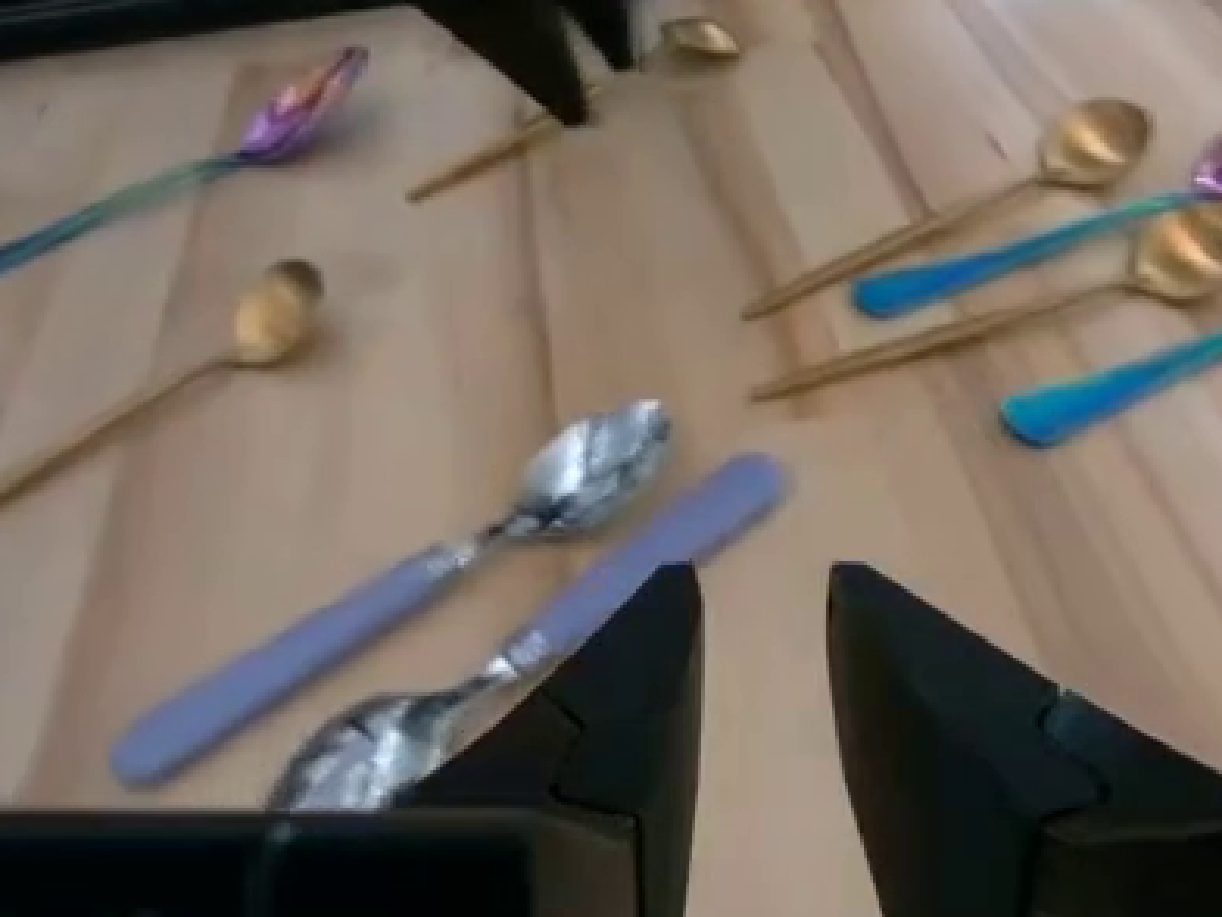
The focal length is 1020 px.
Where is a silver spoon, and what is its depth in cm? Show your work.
Pixel: (596, 466)
Opposite edges: (130, 783), (669, 418)
Size in pixels = sqrt((669 - 130)**2 + (783 - 418)**2) = 651 px
Actual size ~ 16.3 cm
Depth = focal length * actual size / size in pixels = 1020 * 16.3 / 651 = 25.5 cm
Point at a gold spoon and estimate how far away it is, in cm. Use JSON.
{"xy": [1198, 247], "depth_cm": 33.0}
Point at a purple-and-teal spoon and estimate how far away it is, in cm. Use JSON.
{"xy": [291, 120], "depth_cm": 42.9}
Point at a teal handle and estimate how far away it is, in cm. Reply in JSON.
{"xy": [1045, 416], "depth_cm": 30.2}
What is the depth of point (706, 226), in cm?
38.2
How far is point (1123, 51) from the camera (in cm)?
44.8
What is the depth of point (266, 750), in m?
0.25
